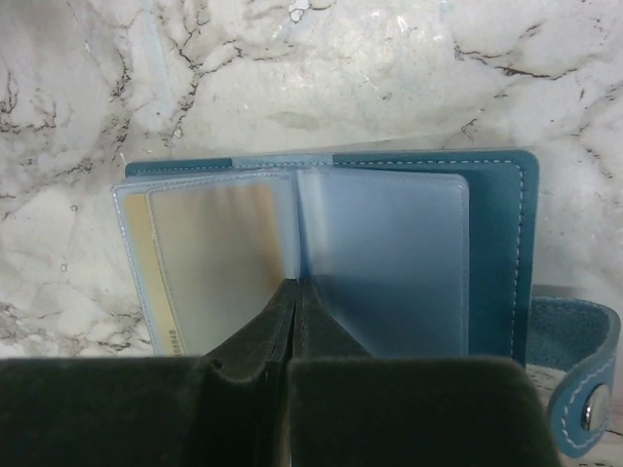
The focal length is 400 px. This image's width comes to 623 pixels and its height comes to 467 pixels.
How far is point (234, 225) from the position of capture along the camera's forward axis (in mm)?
142

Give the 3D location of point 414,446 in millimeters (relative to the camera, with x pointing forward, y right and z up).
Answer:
(29, 8, -16)

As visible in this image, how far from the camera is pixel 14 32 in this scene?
183 millimetres

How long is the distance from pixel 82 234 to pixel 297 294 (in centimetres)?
14.4

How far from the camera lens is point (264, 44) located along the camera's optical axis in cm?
13.2

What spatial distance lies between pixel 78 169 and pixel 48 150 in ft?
0.071

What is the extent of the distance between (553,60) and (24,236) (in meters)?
0.272

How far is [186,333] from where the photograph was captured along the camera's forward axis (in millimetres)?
160

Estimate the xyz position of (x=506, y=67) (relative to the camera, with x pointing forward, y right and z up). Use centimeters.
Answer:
(10.4, 5.1, 4.3)

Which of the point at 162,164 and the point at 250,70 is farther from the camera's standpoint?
the point at 162,164

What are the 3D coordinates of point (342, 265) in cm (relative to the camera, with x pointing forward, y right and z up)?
(12.9, 1.0, -1.0)

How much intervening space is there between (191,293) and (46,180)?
0.118 meters

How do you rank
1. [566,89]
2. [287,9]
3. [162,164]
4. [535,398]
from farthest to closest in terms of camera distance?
[162,164] → [287,9] → [566,89] → [535,398]

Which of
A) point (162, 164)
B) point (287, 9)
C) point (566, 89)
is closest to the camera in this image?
point (566, 89)

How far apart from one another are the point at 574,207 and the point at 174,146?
140mm

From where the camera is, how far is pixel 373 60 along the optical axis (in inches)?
4.65

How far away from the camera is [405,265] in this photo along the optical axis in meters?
0.114

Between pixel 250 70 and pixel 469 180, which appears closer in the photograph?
pixel 469 180

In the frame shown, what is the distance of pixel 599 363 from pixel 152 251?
5.47 inches

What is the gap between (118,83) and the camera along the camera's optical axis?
0.165 metres

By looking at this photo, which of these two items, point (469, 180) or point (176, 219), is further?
point (176, 219)

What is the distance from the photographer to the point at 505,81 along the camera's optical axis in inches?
4.14

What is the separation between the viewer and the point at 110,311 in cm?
22.2
